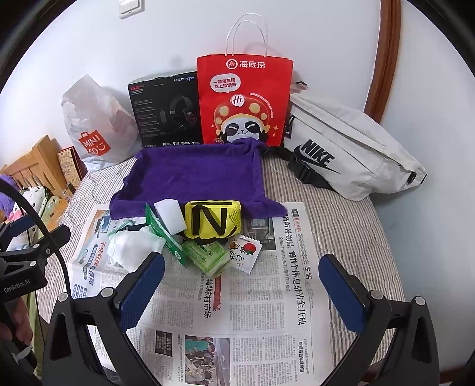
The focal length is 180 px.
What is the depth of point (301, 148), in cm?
44.7
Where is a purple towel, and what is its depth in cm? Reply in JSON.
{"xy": [196, 175], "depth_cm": 45.0}
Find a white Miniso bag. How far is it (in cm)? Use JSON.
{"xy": [95, 124], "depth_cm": 34.2}
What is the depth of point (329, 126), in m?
0.369
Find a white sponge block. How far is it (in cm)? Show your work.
Position in the image: (171, 215)
Opposite edges: (164, 199), (177, 233)
Apparent size = sqrt((177 - 164)**2 + (233 - 199)**2) = 36 px
Real size ~ 5.9 cm
Depth = focal length * real size / apparent size = 180 * 5.9 / 36 = 29.5 cm
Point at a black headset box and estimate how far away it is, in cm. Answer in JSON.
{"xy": [166, 112], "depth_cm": 44.3}
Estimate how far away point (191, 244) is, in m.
0.304
